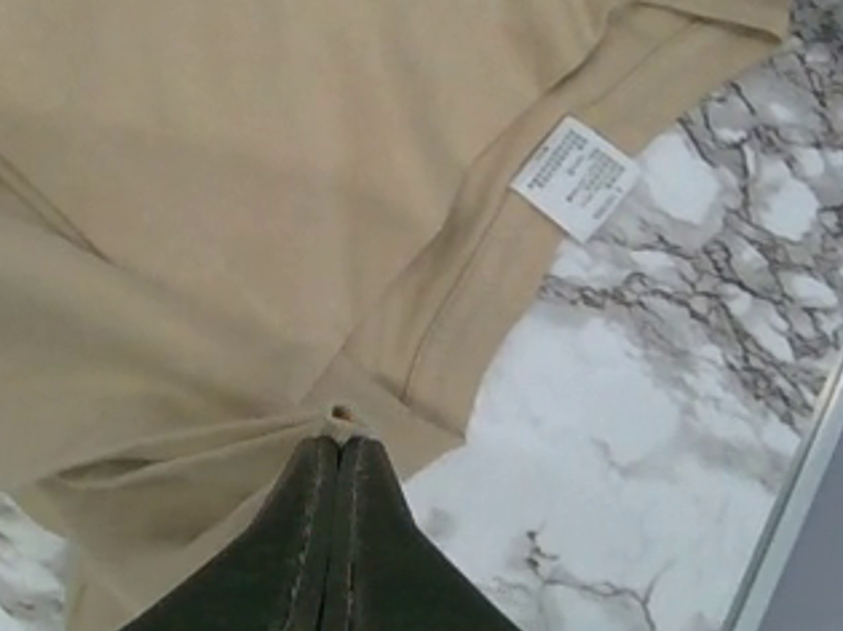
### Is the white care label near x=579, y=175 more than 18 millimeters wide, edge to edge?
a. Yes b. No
a. Yes

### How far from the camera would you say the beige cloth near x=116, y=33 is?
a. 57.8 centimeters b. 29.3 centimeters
b. 29.3 centimeters

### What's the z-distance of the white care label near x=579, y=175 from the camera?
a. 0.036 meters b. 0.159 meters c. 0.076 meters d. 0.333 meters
d. 0.333 meters

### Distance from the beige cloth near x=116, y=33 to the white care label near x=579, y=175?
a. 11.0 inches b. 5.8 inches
b. 5.8 inches

